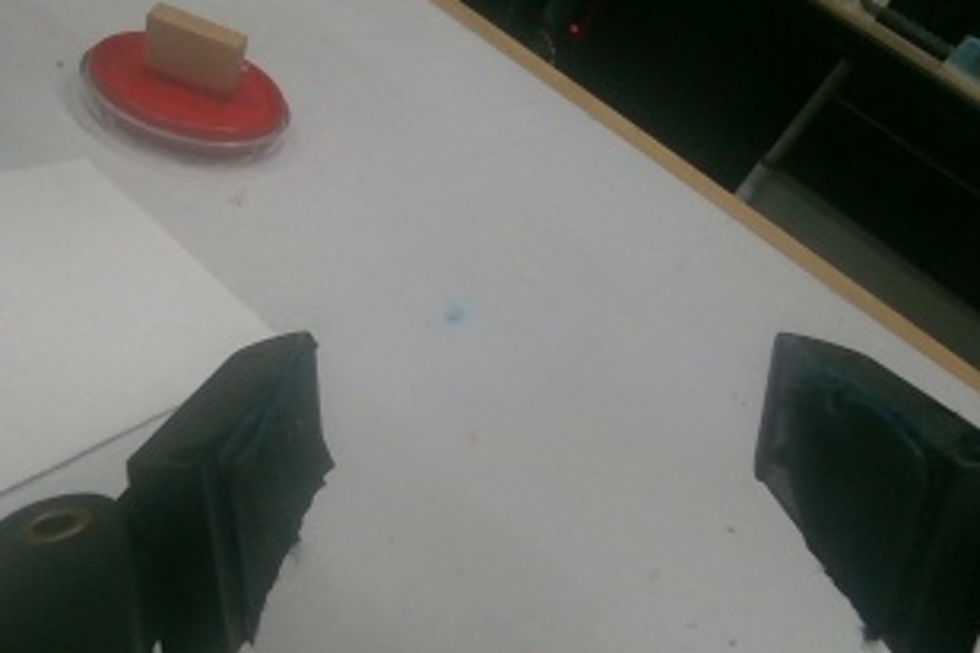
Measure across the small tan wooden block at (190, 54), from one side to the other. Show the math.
Real size ≈ 2.6 cm
Opposite edges: (179, 82), (204, 20)
Size in the image = √((204 - 179)² + (82 - 20)²) = 67 px
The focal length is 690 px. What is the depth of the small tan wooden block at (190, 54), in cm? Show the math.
Distance from the camera = focal length · real size / size in the image = 690 · 2.6 / 67 = 26.8 cm
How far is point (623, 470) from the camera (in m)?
0.247
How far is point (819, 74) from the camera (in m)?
1.444
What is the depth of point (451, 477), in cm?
21.3
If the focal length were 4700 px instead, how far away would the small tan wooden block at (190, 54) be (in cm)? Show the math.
Distance from the camera = focal length · real size / size in the image = 4700 · 2.6 / 67 = 182.4 cm
